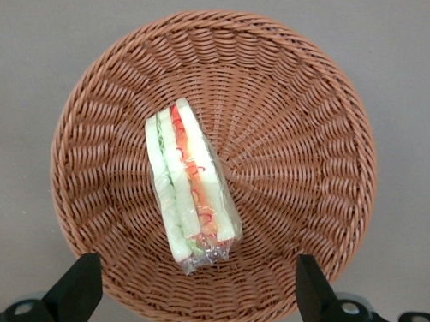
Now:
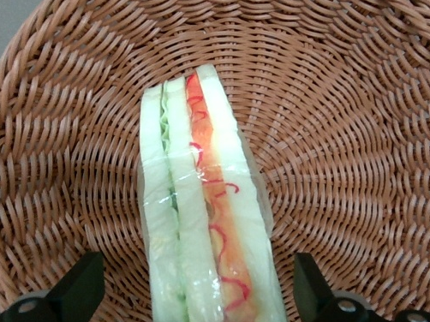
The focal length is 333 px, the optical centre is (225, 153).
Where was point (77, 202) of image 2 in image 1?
[115, 197]
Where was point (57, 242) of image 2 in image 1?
[107, 224]
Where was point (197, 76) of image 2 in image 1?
[176, 106]
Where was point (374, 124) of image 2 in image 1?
[298, 116]
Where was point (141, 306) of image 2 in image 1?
[166, 259]
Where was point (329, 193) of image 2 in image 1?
[274, 166]
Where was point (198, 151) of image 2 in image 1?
[181, 151]
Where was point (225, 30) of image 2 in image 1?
[191, 72]
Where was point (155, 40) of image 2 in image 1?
[148, 86]
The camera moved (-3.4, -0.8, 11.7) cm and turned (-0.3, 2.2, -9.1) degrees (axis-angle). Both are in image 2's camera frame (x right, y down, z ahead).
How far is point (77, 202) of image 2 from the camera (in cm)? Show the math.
Same point in image 1: (115, 197)
Lens distortion: small
Without the rotation = (115, 197) rotated by (0.3, -2.2, 9.1) degrees = (95, 177)
Disparity in y = 177 − 202 = -25 px
Pixels from centre = 177 − 153 = 24 px
Depth = (focal length × move down − pixels from centre × move ahead) ÷ disparity = (333 × (-0.8) − 24 × 11.7) ÷ (-25) = (-266.4 − 280.8) ÷ (-25) = -547.2 ÷ (-25) = 21.9 cm
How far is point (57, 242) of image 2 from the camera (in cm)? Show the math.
Same point in image 1: (107, 224)
Lens distortion: small
Without the rotation = (107, 224) rotated by (0.3, -2.2, 9.1) degrees = (83, 202)
Disparity in y = 202 − 242 = -40 px
Pixels from centre = 202 − 153 = 49 px
Depth = (focal length × move down − pixels from centre × move ahead) ÷ disparity = (333 × (-0.8) − 49 × 11.7) ÷ (-40) = (-266.4 − 573.3) ÷ (-40) = -839.7 ÷ (-40) = 21.0 cm
